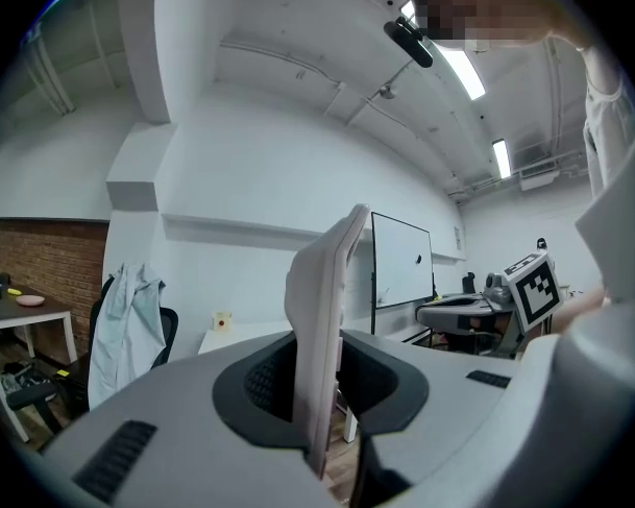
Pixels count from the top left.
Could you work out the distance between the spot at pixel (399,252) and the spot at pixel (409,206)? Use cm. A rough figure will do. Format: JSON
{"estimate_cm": 102}
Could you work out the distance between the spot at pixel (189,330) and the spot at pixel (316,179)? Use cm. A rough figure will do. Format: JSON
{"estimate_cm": 165}
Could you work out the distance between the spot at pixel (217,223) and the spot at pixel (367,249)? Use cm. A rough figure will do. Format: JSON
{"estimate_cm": 152}
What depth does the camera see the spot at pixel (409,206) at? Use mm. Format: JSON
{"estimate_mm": 2097}
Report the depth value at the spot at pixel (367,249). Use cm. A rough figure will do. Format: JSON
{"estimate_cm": 176}
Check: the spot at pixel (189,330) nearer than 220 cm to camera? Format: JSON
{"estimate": true}
